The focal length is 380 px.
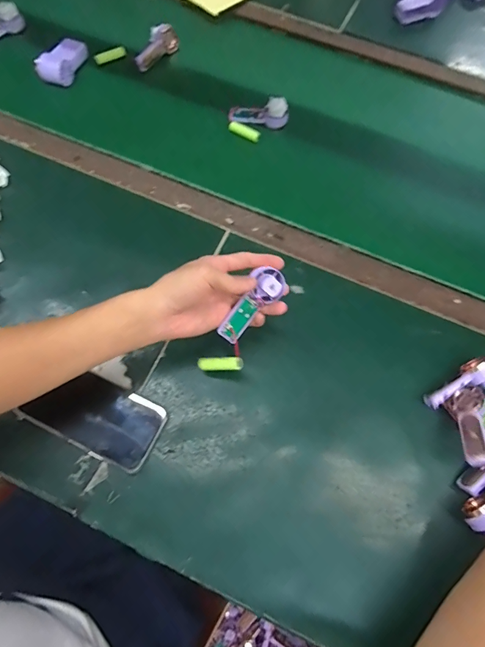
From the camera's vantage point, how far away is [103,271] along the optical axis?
1.758 ft

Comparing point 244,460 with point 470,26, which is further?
point 470,26

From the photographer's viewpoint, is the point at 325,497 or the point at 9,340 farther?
the point at 325,497

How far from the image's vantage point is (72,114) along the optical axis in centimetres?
68.4

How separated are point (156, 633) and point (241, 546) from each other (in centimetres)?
19.4

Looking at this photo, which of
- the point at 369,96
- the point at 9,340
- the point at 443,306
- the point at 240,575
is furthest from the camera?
the point at 369,96

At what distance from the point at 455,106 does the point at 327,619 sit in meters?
0.782

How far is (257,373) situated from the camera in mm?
477

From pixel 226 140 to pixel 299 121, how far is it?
0.125 metres

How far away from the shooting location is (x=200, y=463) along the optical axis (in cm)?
43.6

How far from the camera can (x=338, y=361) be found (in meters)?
0.467

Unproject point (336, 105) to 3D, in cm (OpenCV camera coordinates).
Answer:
(17.6, -40.8, 71.8)

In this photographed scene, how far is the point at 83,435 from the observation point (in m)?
0.430

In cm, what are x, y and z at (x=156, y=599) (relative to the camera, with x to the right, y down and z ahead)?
(-11.1, 35.4, 49.1)

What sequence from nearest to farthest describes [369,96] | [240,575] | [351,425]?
[240,575]
[351,425]
[369,96]

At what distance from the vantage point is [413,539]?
0.418m

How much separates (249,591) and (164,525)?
0.357 feet

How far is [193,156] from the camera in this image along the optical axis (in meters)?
0.677

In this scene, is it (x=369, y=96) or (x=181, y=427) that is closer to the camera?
(x=181, y=427)

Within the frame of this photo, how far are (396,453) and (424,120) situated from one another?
1.930 ft

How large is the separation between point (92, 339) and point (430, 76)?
70.5cm

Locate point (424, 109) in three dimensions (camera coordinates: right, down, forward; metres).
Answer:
(0.324, -0.379, 0.681)

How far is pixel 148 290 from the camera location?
377 millimetres
